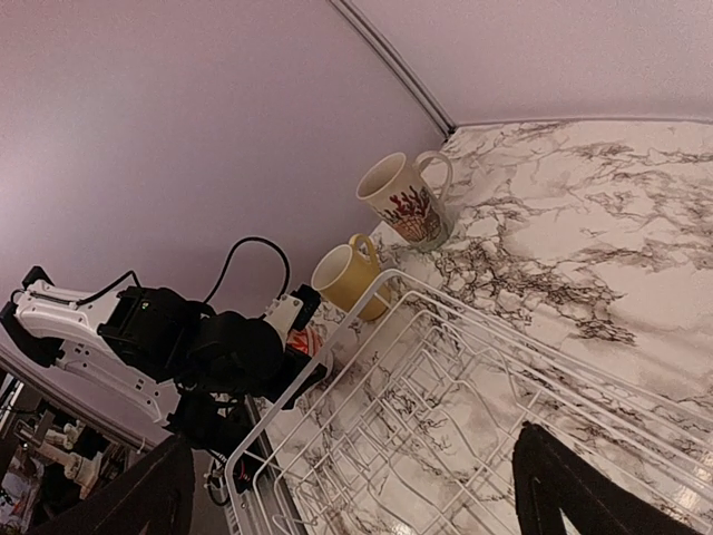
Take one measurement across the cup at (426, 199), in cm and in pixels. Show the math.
True size ≈ 14.4 cm
Edge pixels: (382, 160), (452, 222)
Size in the image = √((452 - 382)² + (222 - 160)²) = 94 px
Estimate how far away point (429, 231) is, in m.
0.556
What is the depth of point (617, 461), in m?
0.224
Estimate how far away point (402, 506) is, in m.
0.336
